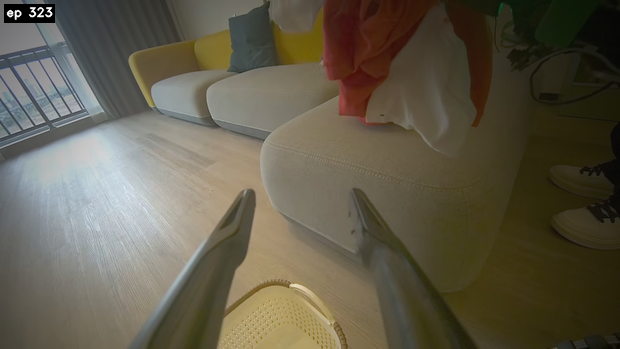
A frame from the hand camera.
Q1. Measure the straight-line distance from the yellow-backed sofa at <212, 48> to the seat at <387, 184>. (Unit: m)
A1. 2.42 meters.

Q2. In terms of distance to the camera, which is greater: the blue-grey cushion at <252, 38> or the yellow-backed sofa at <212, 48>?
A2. The yellow-backed sofa.

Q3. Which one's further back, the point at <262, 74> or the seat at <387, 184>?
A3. The point at <262, 74>.

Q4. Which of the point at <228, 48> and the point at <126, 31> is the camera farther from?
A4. The point at <126, 31>.

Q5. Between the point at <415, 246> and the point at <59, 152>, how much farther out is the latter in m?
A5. 1.67 meters.

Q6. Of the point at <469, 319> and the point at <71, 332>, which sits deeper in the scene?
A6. The point at <71, 332>.

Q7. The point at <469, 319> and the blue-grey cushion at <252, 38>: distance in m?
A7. 1.90 meters.

